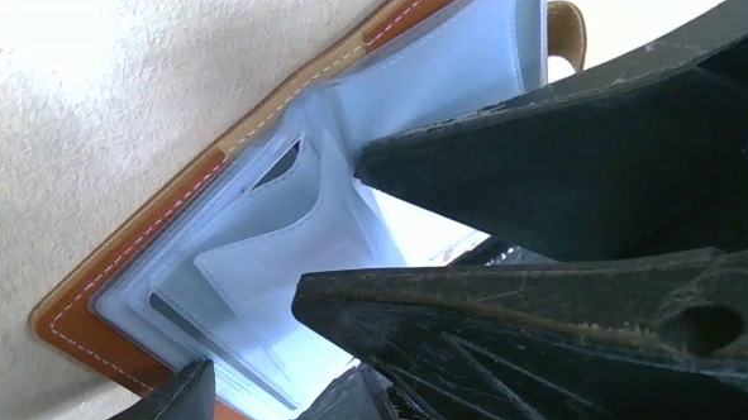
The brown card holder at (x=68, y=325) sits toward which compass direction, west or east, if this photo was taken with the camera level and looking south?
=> East
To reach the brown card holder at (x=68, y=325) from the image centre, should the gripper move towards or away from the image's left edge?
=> Towards
